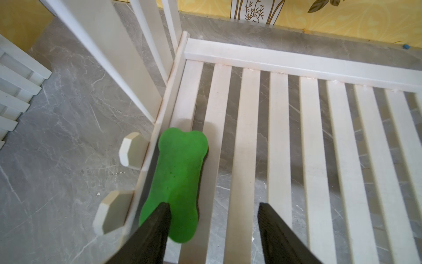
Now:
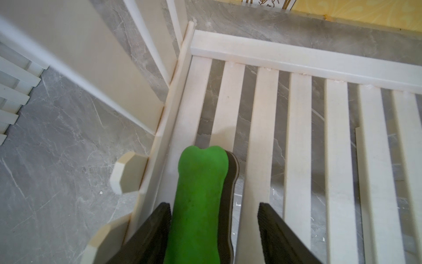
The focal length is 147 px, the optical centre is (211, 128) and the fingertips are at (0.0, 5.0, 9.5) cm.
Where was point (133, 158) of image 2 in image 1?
[138, 137]
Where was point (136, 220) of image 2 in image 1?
[138, 196]
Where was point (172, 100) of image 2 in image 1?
[169, 95]
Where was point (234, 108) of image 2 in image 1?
[222, 101]
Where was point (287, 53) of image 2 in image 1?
[267, 55]
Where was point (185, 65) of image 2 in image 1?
[180, 67]
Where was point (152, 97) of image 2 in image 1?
[151, 87]
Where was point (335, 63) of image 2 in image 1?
[306, 63]
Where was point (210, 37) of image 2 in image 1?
[201, 44]
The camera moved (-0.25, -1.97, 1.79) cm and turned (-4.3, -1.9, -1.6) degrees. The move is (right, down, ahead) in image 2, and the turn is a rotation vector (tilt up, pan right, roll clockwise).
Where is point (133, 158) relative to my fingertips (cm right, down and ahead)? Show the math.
Match in image 1: (138, 137)
Lens distortion: small
Corrected for the turn = (138, 137) rotated by (4.3, 1.9, 1.6) degrees = (144, 124)
Shift in y = 124 - 158 = -34 px
Pixels from centre = 124 - 128 = -4 px
Depth = (focal length · move down - pixels from centre · move ahead) / shift = (147 · (-1.97) - (-4) · 1.79) / (-34) = (-289.59 - (-7.16)) / (-34) = -282.43 / (-34) = 8.3 cm
Right of the camera = (x - centre x) · depth / focal length = (133 - 211) · 8.3 / 147 = -4.4 cm
Down from the camera = (y - centre y) · depth / focal length = (158 - 128) · 8.3 / 147 = 1.7 cm
From the fingertips = (right, down, depth) - fingertips = (-4.4, 1.7, 8.3) - (0.0, 5.0, 9.5) = (-4.4, -3.3, -1.2) cm
Between the fingers? no
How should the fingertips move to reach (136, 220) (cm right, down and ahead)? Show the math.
Match in image 1: (138, 196)
Lens distortion: small
Corrected for the turn = (138, 196) rotated by (4.3, 1.9, 1.6) degrees = (144, 180)
Shift in y = 180 - 220 = -40 px
Pixels from centre = 180 - 128 = 52 px
Depth = (focal length · move down - pixels from centre · move ahead) / shift = (147 · (-1.97) - 52 · 1.79) / (-40) = (-289.59 - 93.08) / (-40) = -382.67 / (-40) = 9.6 cm
Right of the camera ≈ -4.9 cm
Down from the camera ≈ 5.6 cm
From the fingertips = (right, down, depth) - fingertips = (-4.9, 5.6, 9.6) - (0.0, 5.0, 9.5) = (-4.9, 0.6, 0.1) cm
Between the fingers? maybe
